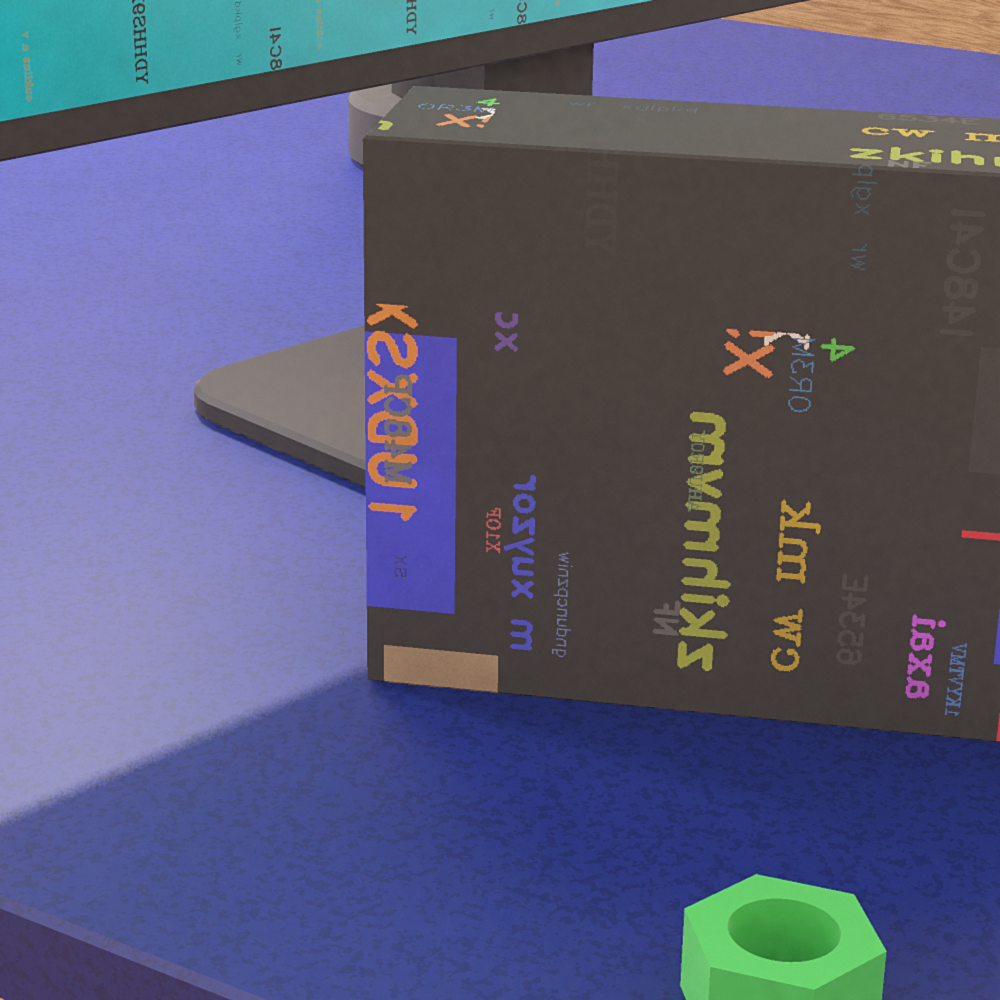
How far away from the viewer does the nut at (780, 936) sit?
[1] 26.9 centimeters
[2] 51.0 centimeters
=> 2
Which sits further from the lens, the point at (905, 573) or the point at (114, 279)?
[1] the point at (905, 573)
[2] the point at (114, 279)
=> 2
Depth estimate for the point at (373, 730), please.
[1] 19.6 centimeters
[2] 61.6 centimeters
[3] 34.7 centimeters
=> 2
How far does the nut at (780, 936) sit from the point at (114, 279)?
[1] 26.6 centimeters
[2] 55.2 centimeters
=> 2
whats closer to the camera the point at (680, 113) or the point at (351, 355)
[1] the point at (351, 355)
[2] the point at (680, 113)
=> 2
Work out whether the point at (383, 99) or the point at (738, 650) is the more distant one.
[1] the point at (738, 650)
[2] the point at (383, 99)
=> 2
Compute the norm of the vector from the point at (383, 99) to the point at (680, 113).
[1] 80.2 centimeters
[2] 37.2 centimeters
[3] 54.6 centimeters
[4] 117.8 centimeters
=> 3
